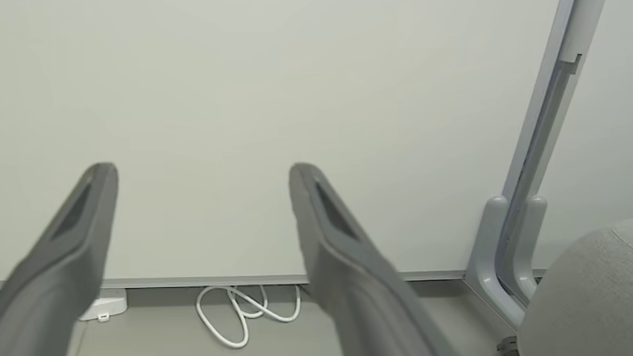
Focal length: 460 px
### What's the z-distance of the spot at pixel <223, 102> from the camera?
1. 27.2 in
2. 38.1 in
1

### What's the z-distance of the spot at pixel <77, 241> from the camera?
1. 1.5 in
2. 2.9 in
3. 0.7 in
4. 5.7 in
2

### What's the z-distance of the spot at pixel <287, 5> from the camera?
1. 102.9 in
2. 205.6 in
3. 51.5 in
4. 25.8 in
4

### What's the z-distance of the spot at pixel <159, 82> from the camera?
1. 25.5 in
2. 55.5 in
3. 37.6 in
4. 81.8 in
1

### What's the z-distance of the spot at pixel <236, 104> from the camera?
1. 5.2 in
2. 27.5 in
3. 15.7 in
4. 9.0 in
2

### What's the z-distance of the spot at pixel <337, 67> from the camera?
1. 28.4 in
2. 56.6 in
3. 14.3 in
1

